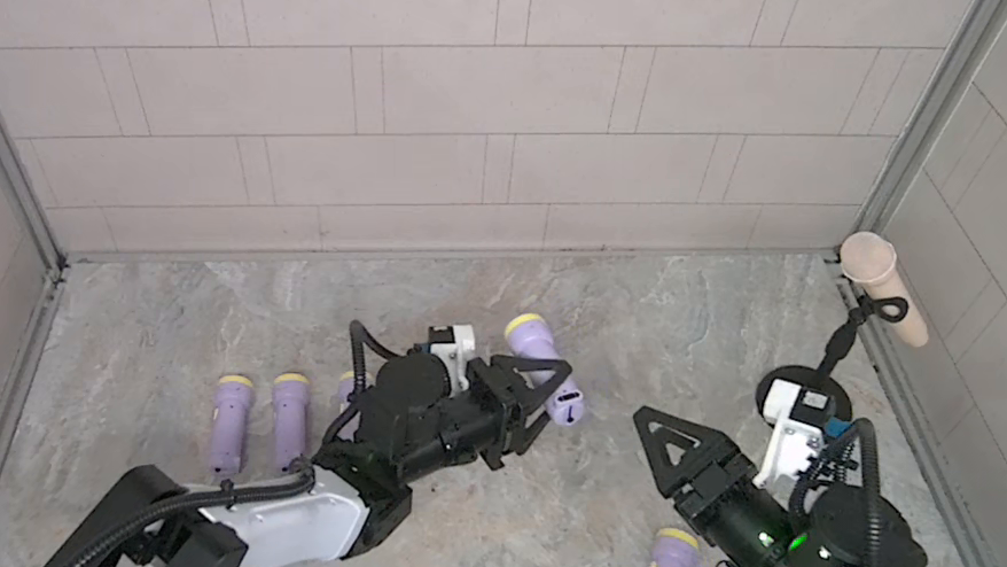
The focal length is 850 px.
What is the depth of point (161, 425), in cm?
102.6
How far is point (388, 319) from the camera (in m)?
1.136
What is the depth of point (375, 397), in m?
0.675
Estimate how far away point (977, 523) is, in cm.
98.9
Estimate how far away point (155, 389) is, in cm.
105.8
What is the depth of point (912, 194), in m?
1.127
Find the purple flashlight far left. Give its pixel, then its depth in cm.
(235, 390), 100.4 cm
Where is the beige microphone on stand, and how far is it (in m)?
(868, 257), 0.823 m
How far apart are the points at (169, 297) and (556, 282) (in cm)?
53.5
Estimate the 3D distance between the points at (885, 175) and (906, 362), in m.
0.253
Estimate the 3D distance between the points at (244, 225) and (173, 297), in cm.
14.7
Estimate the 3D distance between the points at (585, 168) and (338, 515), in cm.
68.0
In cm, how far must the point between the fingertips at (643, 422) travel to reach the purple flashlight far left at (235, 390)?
50.2
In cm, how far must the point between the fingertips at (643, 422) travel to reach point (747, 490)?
10.4
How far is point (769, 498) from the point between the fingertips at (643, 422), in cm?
11.6
